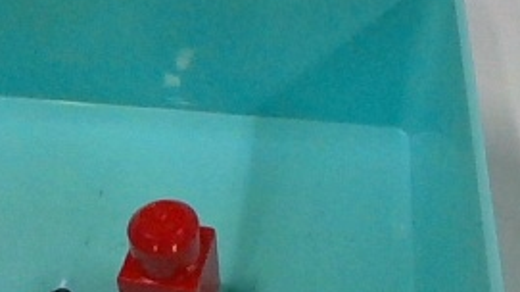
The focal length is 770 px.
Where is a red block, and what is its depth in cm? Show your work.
Pixel: (171, 273)
Edge pixels: (124, 262), (219, 281)
Apparent size = sqrt((219 - 124)^2 + (281 - 262)^2) = 97 px
Actual size ≈ 3.9 cm
Distance = focal length * actual size / apparent size = 770 * 3.9 / 97 = 31.0 cm
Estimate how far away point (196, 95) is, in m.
0.404
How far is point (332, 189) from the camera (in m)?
0.373
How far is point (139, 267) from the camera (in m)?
0.289
